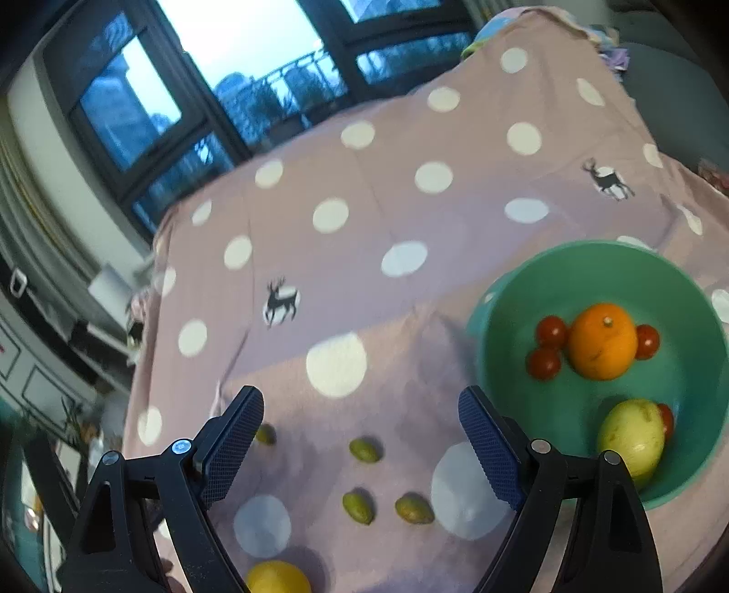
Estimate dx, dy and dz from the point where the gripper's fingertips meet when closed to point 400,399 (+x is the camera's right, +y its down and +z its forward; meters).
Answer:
(0.032, 0.039, 0.107)

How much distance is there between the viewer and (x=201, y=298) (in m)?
0.48

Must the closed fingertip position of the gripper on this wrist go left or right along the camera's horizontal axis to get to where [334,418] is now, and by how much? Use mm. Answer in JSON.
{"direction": "left", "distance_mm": 28}

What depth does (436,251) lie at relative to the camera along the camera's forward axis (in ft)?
1.18

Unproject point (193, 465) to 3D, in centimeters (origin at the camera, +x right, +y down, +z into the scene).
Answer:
(-4.8, 4.4, 6.1)

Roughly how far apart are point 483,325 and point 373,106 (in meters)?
0.57

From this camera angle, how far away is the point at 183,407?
0.36 meters

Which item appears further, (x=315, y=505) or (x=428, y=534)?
(x=315, y=505)

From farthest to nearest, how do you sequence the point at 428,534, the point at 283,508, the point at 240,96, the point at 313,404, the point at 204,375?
the point at 240,96 → the point at 204,375 → the point at 313,404 → the point at 283,508 → the point at 428,534

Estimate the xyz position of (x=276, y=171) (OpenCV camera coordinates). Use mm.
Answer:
(-177, -291, 510)

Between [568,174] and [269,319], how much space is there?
55.1 cm

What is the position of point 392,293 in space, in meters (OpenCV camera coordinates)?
(0.036, -0.023, 0.342)

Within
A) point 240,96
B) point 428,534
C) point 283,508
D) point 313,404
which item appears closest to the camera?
point 428,534

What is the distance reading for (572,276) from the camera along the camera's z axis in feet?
0.61

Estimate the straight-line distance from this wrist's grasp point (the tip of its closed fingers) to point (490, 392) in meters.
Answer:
0.07

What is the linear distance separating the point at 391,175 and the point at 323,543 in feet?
1.75

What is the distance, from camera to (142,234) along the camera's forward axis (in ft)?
3.35

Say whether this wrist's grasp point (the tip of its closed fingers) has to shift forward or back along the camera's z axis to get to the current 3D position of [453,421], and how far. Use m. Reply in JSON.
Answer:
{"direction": "forward", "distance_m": 0.056}

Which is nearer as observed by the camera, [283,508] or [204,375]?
[283,508]

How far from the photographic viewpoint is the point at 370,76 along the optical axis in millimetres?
868

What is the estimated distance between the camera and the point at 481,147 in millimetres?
415

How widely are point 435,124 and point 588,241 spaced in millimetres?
408

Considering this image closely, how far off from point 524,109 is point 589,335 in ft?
1.52

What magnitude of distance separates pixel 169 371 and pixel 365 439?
1.285ft

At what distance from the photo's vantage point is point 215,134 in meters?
0.85

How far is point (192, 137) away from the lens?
82.9cm
